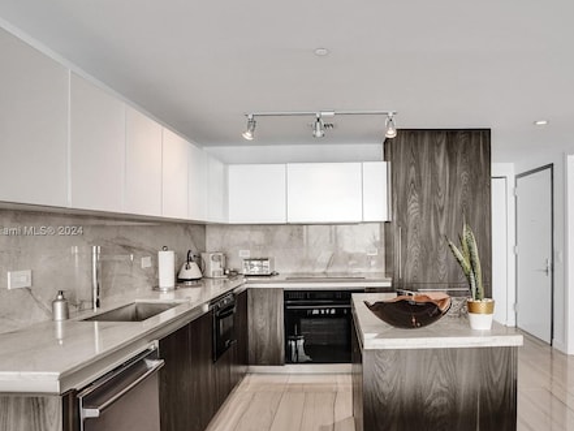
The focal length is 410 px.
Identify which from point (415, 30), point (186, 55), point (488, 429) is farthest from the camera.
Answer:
point (186, 55)

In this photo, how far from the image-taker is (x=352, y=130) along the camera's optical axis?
13.1 feet

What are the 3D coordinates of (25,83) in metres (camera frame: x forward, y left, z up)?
(1.75, 1.01, 0.51)

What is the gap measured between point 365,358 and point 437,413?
397 mm

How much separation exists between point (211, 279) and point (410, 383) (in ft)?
9.50

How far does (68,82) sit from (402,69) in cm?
179

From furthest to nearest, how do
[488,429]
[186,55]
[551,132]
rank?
[551,132] > [186,55] > [488,429]

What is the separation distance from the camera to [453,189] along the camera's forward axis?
3.87m

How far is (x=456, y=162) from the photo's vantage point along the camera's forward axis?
3.88m

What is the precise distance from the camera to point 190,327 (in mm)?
2541

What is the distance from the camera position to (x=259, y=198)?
4.41m

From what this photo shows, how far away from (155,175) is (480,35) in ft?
7.11

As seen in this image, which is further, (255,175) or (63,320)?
(255,175)

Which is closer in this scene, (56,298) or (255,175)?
(56,298)

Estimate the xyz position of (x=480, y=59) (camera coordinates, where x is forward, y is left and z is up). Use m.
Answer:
(2.30, -1.14, 0.91)

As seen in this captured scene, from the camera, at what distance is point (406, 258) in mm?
3897

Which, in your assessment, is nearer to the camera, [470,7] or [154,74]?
[470,7]

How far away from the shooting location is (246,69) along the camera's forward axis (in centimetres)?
258

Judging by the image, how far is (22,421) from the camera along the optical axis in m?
1.45

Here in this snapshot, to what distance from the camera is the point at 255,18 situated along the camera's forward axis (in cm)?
199

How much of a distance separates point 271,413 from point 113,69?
2.62 m

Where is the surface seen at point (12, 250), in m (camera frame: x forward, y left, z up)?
(2.15, 1.32, -0.18)

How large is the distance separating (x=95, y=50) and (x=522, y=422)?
3651 mm
